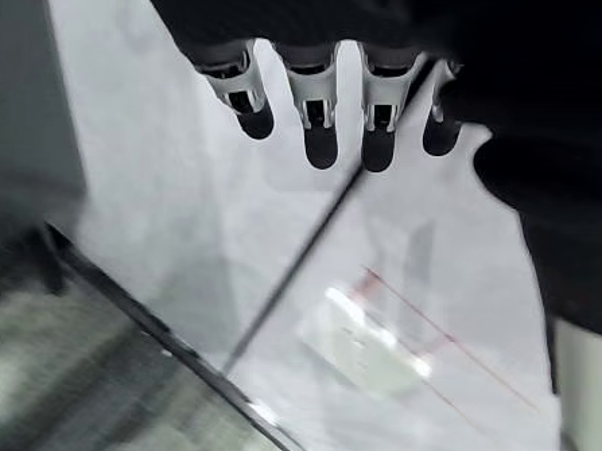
Query: depth of the spot at pixel column 86, row 241
Use metres.
Result: 0.58m
Query: Estimate the true distance between the spot at pixel column 86, row 241 and the spot at pixel column 92, row 388. Use metres.
Result: 0.18m
Query: Next: the spot at pixel column 252, row 177 or the spot at pixel column 92, row 388, which is closer to the camera?
Result: the spot at pixel column 252, row 177
